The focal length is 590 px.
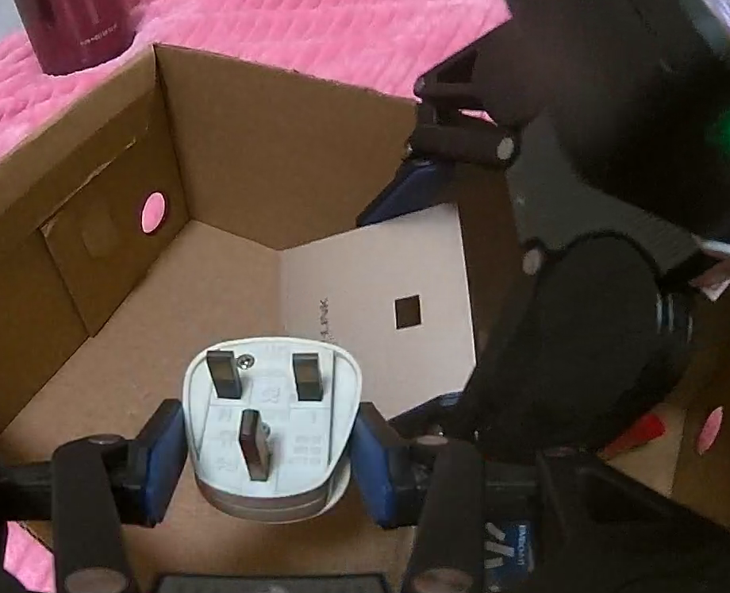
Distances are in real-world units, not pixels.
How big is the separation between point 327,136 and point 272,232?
0.292 feet

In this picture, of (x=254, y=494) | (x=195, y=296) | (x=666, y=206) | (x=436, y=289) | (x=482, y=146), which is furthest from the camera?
(x=195, y=296)

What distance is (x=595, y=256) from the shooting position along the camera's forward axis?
0.152 meters

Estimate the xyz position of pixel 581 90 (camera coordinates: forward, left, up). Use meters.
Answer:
(0.087, -0.036, 0.032)

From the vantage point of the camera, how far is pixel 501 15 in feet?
1.764

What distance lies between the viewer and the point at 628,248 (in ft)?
0.467

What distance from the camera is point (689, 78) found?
0.230 feet

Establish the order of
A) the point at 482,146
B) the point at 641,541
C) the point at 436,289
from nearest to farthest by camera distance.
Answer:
the point at 641,541, the point at 482,146, the point at 436,289

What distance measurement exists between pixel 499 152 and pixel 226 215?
0.205 m

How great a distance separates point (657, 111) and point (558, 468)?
58 millimetres

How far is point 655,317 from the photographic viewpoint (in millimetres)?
132

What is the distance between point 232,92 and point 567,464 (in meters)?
0.246

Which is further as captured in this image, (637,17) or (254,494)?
(254,494)

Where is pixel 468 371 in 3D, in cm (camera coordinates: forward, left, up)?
(21.3, -3.8, -2.7)

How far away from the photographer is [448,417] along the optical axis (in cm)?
19.7

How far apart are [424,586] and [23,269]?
246 mm

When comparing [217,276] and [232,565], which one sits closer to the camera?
[232,565]

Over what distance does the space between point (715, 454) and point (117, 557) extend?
26.5cm

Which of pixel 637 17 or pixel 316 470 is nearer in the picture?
pixel 637 17

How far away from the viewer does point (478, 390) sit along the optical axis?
18.1 centimetres

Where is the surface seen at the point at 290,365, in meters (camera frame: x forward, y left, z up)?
(0.149, 0.019, -0.017)

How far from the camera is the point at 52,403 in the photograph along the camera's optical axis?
28.3 cm

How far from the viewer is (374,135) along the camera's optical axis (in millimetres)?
264
